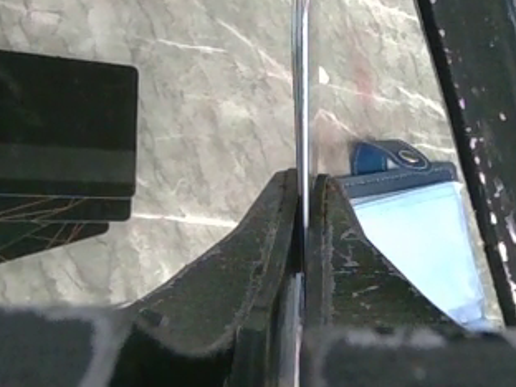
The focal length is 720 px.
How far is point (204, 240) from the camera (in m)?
0.299
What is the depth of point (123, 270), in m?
0.279
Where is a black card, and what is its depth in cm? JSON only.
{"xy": [9, 123], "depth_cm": 25.8}
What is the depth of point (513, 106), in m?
0.414
